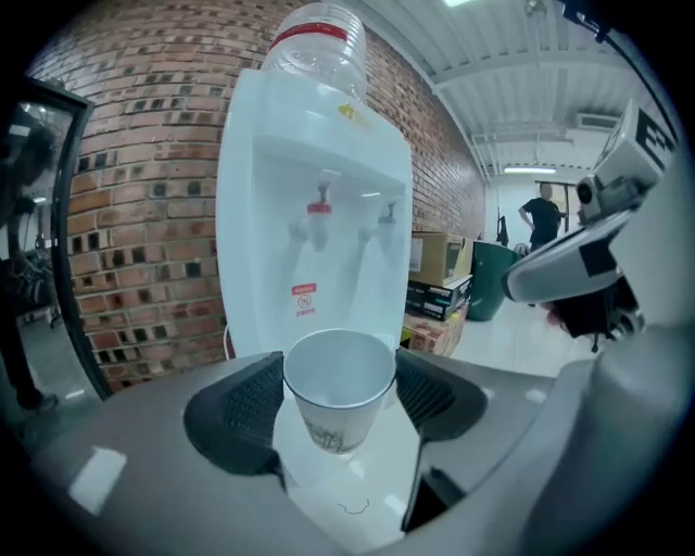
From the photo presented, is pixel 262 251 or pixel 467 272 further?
pixel 467 272

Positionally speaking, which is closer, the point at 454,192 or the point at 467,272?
the point at 467,272

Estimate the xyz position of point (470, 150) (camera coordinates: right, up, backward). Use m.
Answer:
(2.202, 2.232, -2.027)

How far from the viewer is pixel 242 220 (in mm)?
122

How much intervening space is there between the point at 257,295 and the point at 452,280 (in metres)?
0.813

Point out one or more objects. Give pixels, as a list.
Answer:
- cup (339, 375)
- person (540, 217)

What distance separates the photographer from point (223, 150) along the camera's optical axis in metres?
0.097

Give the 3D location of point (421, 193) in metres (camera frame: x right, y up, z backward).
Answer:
(0.554, 0.604, -1.050)

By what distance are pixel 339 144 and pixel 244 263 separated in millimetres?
164

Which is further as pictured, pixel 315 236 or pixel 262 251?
pixel 315 236

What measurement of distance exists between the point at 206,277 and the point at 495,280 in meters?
1.680

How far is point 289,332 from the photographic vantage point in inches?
7.48

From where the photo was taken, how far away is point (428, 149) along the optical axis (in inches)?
41.29

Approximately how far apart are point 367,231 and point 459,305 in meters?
0.819

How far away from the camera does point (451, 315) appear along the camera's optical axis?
0.704 m

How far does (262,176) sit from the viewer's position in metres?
0.123

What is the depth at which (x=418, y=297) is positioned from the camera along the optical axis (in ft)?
2.413

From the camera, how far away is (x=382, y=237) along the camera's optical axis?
0.752ft
